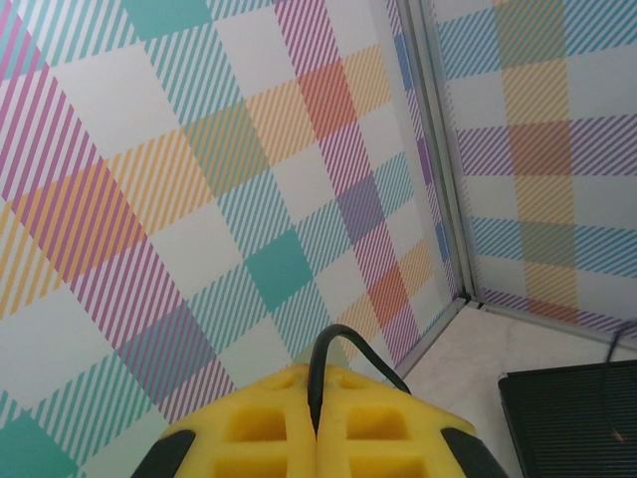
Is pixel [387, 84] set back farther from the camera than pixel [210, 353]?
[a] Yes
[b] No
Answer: a
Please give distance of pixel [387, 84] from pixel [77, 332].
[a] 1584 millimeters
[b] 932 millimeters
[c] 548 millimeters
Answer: c
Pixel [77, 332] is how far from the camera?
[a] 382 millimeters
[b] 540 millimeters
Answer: a
